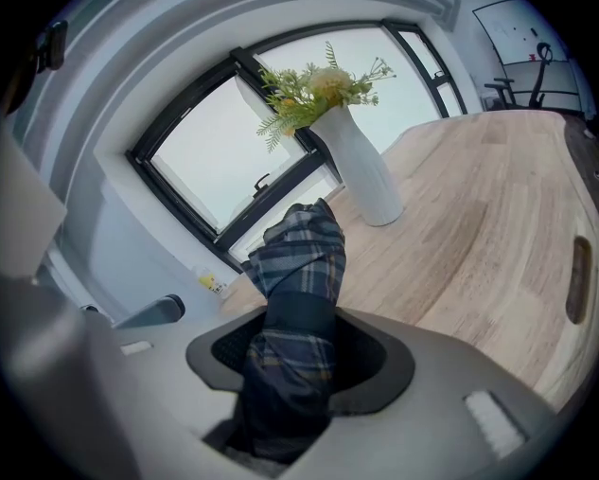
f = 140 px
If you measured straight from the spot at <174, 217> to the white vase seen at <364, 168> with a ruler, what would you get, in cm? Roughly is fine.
94

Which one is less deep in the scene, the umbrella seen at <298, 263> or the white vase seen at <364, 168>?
umbrella

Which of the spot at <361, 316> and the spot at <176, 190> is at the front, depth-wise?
spot at <361, 316>

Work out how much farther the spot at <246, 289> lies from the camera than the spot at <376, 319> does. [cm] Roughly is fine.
41

